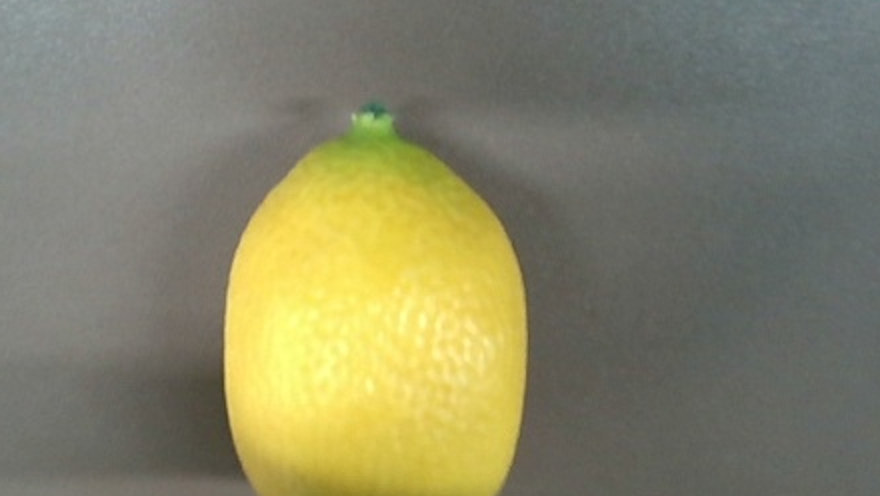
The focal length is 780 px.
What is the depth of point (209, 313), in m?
0.195
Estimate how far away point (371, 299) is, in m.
0.137
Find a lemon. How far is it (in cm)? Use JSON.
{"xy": [375, 295], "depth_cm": 13.7}
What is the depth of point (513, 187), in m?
0.185
